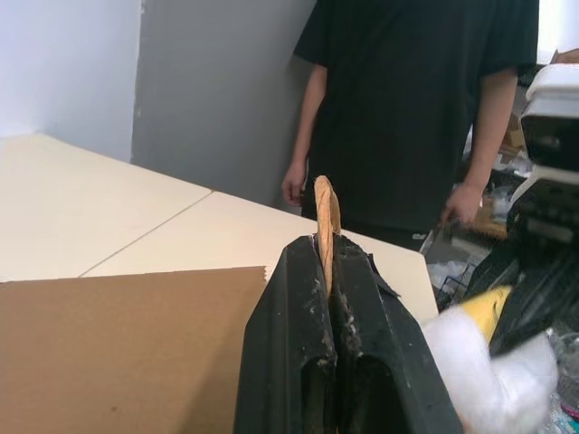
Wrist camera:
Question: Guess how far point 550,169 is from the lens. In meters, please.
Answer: 0.158 meters.

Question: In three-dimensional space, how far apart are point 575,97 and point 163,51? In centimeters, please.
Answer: 92.0 centimeters.

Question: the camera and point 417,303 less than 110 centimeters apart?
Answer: Yes.

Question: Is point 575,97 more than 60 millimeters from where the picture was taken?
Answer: Yes.

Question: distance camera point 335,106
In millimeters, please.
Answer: 835 millimeters.

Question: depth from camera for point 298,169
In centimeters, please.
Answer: 90.7 centimeters.

